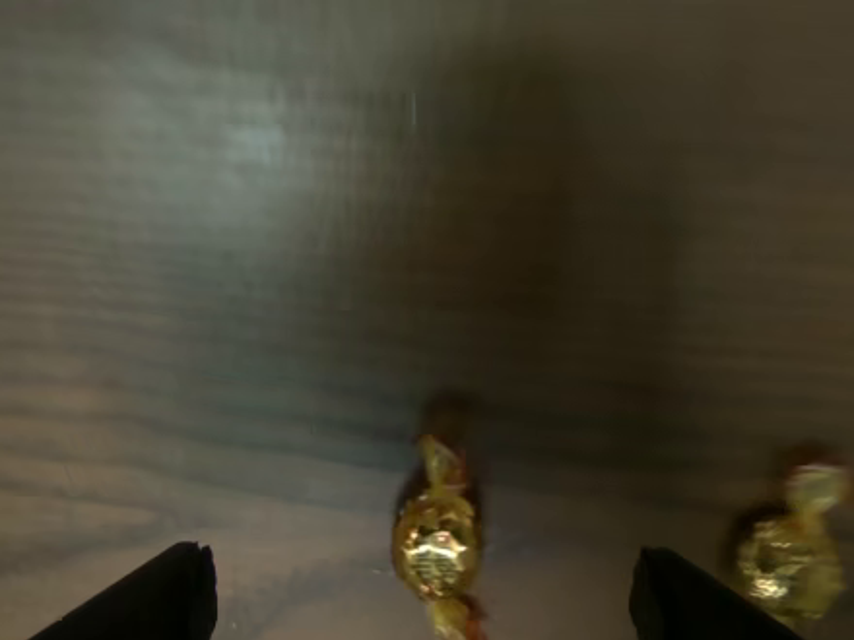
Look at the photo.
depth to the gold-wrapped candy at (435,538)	5.4 inches.
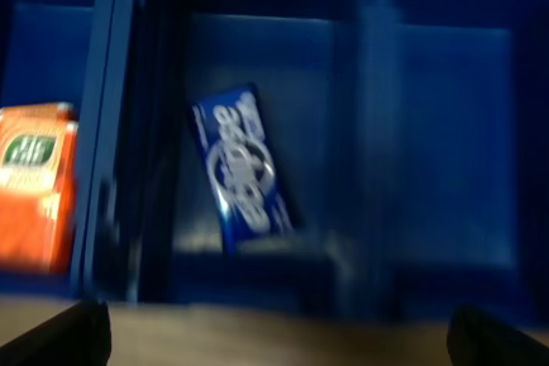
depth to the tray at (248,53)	9.1 inches.
